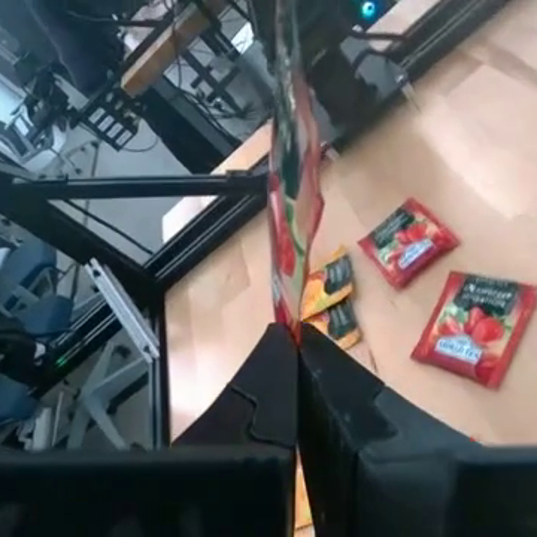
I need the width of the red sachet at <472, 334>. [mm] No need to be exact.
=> Roughly 63 mm.
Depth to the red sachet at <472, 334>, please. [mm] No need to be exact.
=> Estimated at 335 mm.
